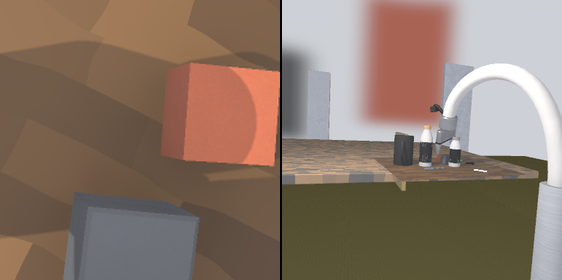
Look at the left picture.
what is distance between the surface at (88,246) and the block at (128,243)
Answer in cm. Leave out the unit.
1.1
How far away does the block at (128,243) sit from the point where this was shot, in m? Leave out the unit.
0.182
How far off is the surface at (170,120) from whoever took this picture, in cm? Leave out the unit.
21.4
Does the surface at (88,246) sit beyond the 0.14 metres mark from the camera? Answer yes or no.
yes
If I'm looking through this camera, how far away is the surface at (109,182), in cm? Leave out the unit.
22.0
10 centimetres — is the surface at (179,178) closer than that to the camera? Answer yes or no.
no
